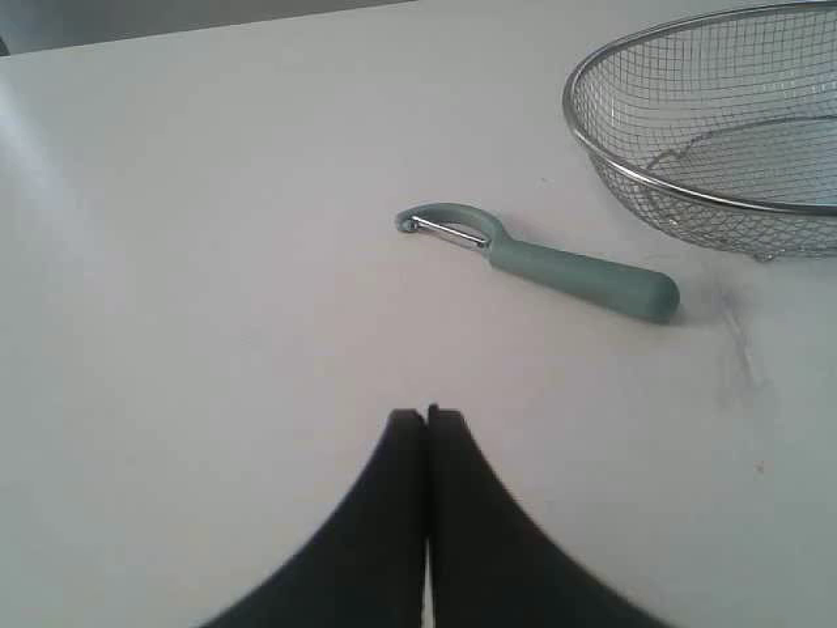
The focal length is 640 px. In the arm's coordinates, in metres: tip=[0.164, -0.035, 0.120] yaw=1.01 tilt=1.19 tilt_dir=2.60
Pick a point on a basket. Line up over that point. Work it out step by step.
Basket: pixel (615, 172)
Where the gripper would land: below the image
Gap right in the image ≈ 0.102 m
Gap up in the image ≈ 0.233 m
Image right, in the arm's axes = (cos(yaw), sin(yaw)) = (cos(1.01), sin(1.01)) = (0.532, 0.847)
Image up, in the arm's axes = (-sin(yaw), cos(yaw)) = (-0.847, 0.532)
Move = gap right * image right + gap up * image up = 0.102 * (0.532, 0.847) + 0.233 * (-0.847, 0.532) = (-0.143, 0.210) m
New position = tip + move = (0.164, -0.035) + (-0.143, 0.210) = (0.021, 0.175) m
Distance to move = sqrt((-0.143)^2 + 0.210^2) = 0.254 m
Lined up before moving (within 0.02 m)? 0.254 >= 0.02, so no
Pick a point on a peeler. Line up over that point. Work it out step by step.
Peeler: pixel (549, 262)
Where the gripper would land: below the image
Gap right in the image ≈ 0.060 m
Gap up in the image ≈ 0.181 m
Image right, in the arm's axes = (cos(yaw), sin(yaw)) = (cos(1.01), sin(1.01)) = (0.532, 0.847)
Image up, in the arm's axes = (-sin(yaw), cos(yaw)) = (-0.847, 0.532)
Move = gap right * image right + gap up * image up = 0.060 * (0.532, 0.847) + 0.181 * (-0.847, 0.532) = (-0.121, 0.147) m
New position = tip + move = (0.164, -0.035) + (-0.121, 0.147) = (0.043, 0.112) m
Distance to move = sqrt((-0.121)^2 + 0.147^2) = 0.190 m
Lined up before moving (within 0.02 m)? 0.190 >= 0.02, so no
